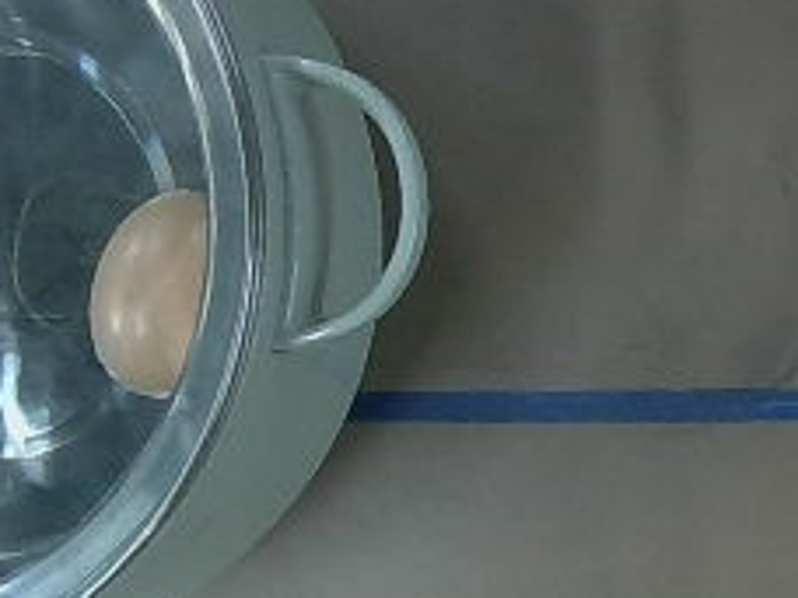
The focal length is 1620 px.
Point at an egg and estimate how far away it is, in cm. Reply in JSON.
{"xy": [148, 285], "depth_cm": 44.5}
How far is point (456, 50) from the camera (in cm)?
51.0
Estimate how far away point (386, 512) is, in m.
0.524
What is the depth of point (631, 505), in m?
0.515
